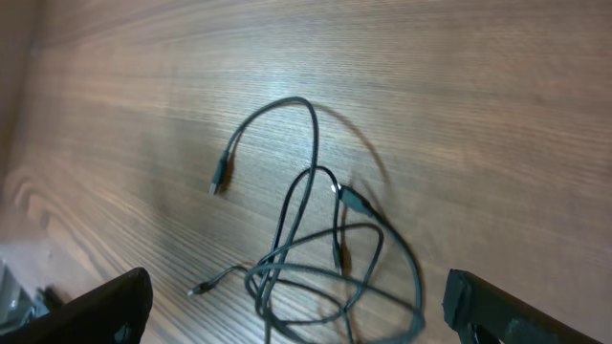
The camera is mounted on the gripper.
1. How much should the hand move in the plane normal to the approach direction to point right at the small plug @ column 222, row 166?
Left by 8.8 cm / down by 6.2 cm.
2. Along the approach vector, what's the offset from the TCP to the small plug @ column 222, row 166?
23.1 cm.
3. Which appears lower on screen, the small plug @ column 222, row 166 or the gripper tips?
The gripper tips.
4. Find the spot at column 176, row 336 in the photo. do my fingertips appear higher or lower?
Higher.
